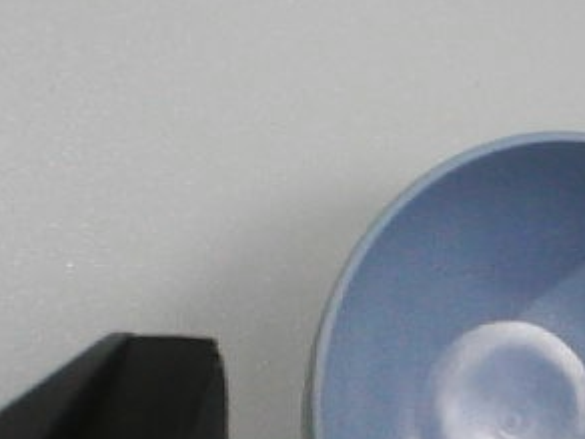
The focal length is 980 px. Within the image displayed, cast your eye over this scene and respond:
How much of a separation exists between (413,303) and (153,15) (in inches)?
5.17

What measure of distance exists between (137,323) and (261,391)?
41mm

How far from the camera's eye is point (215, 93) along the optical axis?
12.42 inches

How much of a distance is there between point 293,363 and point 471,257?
63mm

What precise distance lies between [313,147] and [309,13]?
0.047 m

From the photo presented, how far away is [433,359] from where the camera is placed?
10.59 inches

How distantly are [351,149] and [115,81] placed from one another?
7.6 centimetres

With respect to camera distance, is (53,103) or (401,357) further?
(53,103)

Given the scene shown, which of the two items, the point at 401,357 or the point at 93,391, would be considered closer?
the point at 93,391

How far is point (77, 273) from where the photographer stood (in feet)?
0.980

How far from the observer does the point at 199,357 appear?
4.34 inches

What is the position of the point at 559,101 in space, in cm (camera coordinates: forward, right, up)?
(31.8, 8.9, 3.9)

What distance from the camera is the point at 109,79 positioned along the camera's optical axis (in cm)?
31.6

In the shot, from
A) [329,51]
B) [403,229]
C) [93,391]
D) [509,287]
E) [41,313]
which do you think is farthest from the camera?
[329,51]

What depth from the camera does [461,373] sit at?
27.3 cm

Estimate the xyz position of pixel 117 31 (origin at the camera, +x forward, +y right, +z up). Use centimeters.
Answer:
(32.0, -5.5, 6.0)

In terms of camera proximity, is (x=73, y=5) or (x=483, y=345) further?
(x=73, y=5)

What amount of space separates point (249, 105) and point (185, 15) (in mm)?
37

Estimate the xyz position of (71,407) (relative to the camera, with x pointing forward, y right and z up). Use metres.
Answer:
(0.097, -0.020, -0.018)

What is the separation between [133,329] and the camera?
29.6 centimetres

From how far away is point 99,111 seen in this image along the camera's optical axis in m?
0.313

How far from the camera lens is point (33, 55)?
318 millimetres

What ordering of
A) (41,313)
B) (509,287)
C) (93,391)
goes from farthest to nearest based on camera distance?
(41,313) → (509,287) → (93,391)
